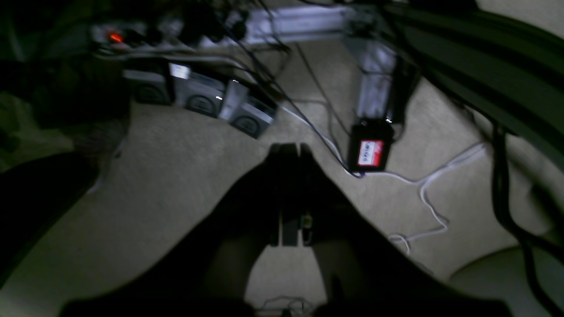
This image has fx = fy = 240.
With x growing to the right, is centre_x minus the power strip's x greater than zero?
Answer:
yes
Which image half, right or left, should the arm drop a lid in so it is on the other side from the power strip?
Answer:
right
